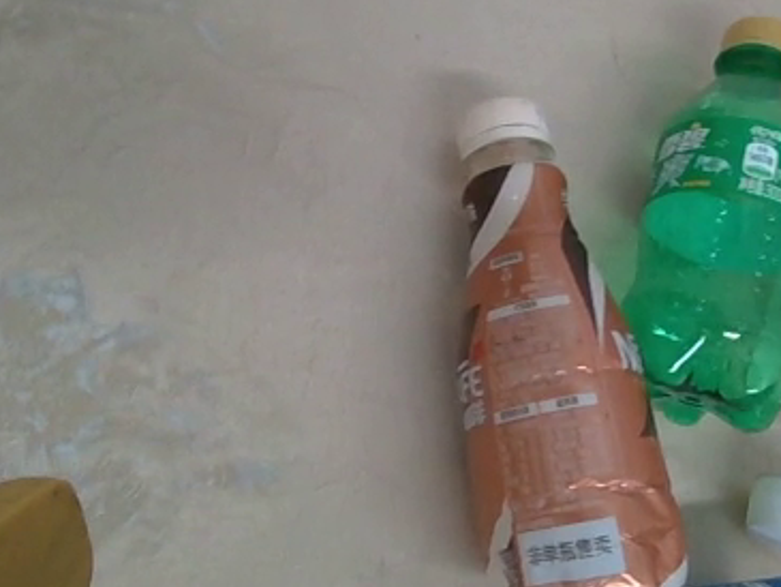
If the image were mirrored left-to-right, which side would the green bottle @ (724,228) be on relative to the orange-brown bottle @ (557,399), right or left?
Left.

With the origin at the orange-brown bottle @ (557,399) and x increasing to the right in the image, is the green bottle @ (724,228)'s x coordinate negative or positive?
Positive.

